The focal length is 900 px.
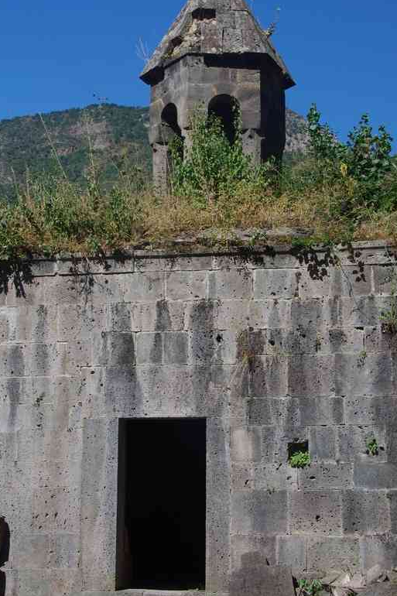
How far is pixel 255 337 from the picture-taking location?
27.9 feet

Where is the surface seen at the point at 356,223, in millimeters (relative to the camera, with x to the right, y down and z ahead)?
(1537, -727, 8719)

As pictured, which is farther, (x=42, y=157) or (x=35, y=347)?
(x=42, y=157)

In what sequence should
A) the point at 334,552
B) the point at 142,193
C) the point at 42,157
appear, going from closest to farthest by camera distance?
the point at 334,552, the point at 142,193, the point at 42,157

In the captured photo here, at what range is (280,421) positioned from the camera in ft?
27.2

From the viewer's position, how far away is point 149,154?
73.0 ft

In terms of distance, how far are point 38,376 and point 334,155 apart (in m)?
4.15

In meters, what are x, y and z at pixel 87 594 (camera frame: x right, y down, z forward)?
(-1.03, 2.76, 8.33)

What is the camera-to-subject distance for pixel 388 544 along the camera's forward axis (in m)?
7.94

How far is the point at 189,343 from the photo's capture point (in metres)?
8.59

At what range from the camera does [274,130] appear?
1171cm

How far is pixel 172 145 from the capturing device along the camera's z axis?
11282 mm

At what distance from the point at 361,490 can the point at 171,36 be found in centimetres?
662

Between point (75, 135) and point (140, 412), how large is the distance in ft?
119

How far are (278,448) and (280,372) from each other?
0.70 metres

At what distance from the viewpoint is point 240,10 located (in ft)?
38.6

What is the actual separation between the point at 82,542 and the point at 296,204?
12.9 feet

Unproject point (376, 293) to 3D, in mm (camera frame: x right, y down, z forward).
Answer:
(1665, -40, 8375)

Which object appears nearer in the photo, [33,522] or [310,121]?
[33,522]

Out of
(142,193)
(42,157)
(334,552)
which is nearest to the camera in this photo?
(334,552)

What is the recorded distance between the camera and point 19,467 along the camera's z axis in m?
8.69

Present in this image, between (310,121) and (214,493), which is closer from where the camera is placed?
(214,493)

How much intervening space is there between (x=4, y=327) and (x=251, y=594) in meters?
3.52
